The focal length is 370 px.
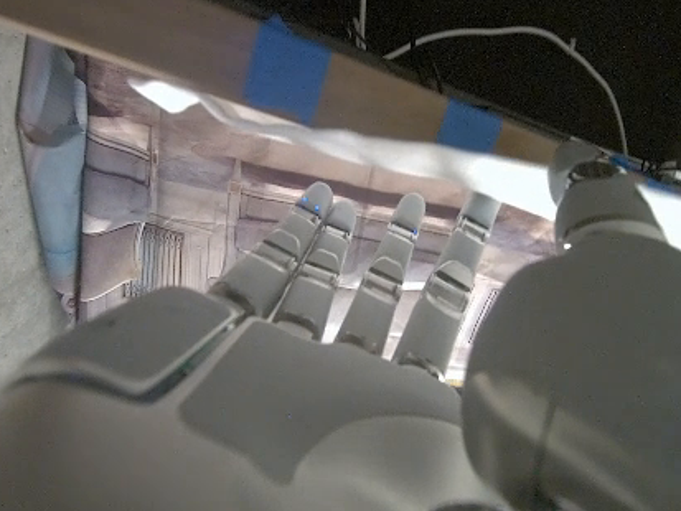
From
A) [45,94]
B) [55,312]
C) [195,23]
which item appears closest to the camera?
[195,23]

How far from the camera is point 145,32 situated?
4.56 inches

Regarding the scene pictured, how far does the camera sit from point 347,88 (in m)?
0.124

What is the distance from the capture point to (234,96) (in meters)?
0.123

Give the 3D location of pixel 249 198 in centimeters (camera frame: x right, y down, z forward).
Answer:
(-20.4, -12.1, 87.3)

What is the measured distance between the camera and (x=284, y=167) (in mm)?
854

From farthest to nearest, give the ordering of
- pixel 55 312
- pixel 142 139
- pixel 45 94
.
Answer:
pixel 55 312, pixel 142 139, pixel 45 94

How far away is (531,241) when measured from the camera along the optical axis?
950mm

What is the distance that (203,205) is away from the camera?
88.0 cm

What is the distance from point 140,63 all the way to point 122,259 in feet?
3.006

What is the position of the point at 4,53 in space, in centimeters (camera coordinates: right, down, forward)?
(-54.7, -30.7, 66.6)

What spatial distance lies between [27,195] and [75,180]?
8.9 cm

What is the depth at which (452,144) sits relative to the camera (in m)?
0.131

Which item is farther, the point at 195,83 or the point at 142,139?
the point at 142,139

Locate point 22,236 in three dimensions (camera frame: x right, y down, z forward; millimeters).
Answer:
(-633, -35, 808)

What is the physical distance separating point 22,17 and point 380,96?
10.4cm

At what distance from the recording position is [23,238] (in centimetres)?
81.4

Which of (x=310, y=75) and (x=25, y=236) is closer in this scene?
(x=310, y=75)

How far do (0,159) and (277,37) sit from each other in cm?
82.7

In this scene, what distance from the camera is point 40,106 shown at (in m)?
0.740

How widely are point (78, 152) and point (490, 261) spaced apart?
37.64 inches

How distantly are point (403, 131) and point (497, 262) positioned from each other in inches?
36.16

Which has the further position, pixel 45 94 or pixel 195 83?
pixel 45 94
